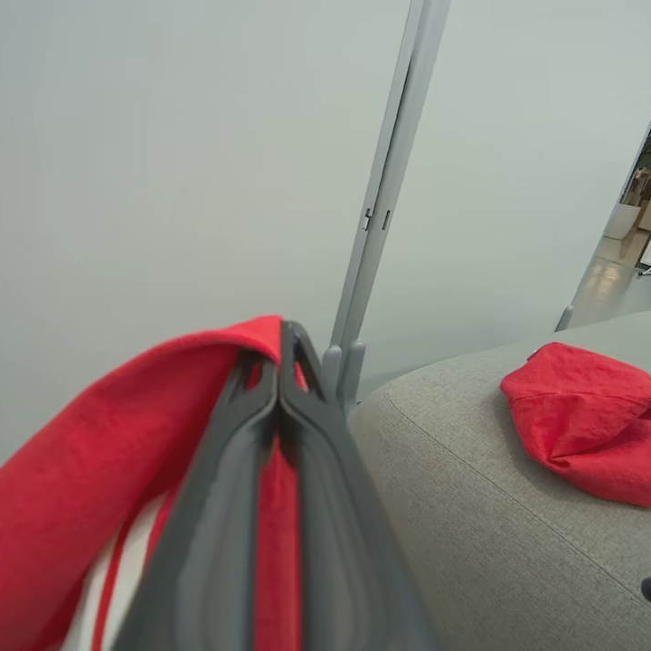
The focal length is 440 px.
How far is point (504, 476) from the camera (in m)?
0.426
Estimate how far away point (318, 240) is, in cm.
71.5
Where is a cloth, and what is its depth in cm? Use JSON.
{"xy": [590, 405], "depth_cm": 39.8}
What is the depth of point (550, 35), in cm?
81.0
